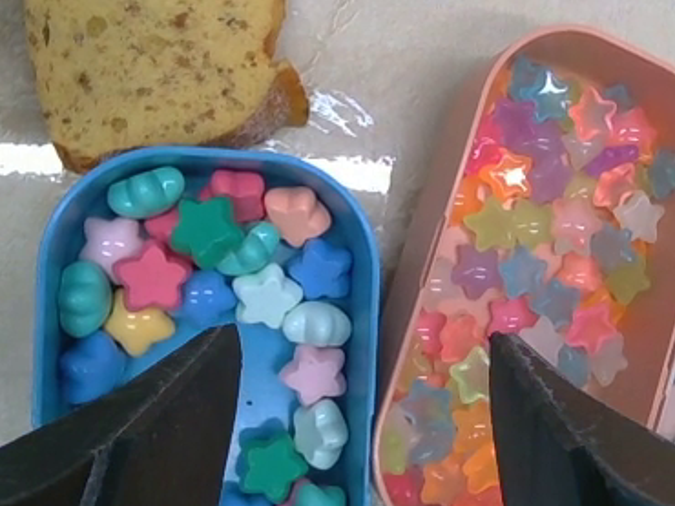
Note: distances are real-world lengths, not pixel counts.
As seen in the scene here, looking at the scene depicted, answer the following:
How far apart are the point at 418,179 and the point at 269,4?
86mm

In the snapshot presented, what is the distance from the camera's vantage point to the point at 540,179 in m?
0.272

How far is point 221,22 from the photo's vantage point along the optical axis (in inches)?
9.35

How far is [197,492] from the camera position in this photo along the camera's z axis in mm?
121

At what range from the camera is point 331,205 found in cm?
24.7

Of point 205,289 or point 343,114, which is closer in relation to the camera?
point 205,289

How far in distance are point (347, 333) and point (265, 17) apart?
0.364 feet

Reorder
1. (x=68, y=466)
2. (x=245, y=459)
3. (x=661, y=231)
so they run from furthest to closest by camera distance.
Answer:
(x=661, y=231), (x=245, y=459), (x=68, y=466)

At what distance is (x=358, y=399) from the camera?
0.796 ft

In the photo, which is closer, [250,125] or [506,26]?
[250,125]

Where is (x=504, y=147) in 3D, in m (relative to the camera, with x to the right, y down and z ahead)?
(0.065, -0.041, 0.269)

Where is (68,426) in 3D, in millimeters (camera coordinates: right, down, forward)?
(-35, 22, 96)

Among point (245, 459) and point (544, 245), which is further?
point (544, 245)

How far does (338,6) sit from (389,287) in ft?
0.358

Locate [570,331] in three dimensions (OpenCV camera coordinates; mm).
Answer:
(92, 31, 274)

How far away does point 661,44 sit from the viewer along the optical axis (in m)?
0.297

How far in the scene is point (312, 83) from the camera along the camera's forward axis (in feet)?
0.881

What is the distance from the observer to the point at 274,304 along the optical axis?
0.812 feet

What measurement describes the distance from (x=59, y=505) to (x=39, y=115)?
0.676ft

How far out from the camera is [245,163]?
0.232 meters

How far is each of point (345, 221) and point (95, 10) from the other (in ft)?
0.343

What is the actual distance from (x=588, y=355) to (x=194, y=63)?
183mm

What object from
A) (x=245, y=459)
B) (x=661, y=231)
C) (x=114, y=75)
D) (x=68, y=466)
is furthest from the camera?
(x=661, y=231)
